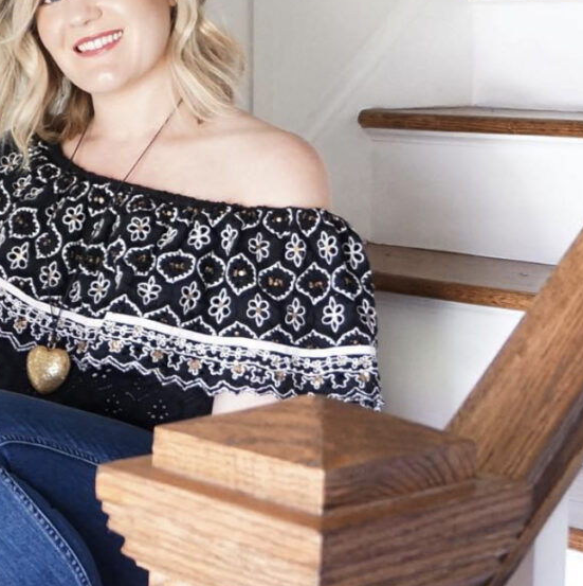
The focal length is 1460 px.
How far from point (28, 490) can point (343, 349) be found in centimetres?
40

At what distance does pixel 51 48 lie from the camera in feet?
5.88

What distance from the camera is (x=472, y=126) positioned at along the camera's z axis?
223 cm

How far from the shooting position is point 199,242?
5.34 feet

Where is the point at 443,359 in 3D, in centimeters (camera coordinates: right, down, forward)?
(21, 9, 203)

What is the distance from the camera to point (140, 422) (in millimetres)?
1633

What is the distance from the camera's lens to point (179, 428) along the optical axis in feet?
2.24

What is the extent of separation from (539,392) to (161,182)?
0.99m

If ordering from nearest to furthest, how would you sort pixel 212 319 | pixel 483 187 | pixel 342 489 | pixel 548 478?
pixel 342 489 → pixel 548 478 → pixel 212 319 → pixel 483 187

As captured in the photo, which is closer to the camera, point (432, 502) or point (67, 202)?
point (432, 502)

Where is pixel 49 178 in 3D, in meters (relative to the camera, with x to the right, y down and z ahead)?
(-0.30, -0.14, 1.78)

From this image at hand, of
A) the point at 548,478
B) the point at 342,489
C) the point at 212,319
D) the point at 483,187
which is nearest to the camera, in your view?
the point at 342,489

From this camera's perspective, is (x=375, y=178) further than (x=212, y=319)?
Yes

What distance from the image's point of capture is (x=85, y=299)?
1654mm

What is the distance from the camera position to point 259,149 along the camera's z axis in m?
1.69

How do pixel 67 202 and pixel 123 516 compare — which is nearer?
pixel 123 516

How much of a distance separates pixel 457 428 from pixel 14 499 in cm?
67

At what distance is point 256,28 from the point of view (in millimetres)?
2270

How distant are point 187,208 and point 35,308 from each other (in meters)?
0.21

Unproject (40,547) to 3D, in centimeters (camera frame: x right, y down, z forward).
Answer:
(-23, 23, 133)

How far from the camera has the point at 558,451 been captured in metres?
0.79

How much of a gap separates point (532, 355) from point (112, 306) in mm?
875

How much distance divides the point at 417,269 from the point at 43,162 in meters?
0.58
